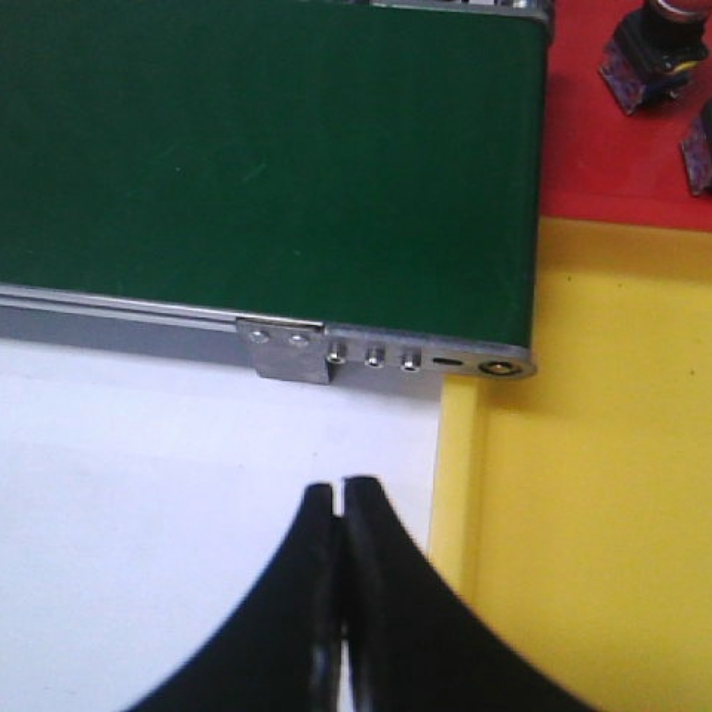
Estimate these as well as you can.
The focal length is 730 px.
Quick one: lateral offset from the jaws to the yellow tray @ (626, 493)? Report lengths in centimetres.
Right: 12 cm
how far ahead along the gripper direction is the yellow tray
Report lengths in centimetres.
17 cm
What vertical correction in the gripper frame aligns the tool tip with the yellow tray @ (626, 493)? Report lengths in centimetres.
Down: 10 cm
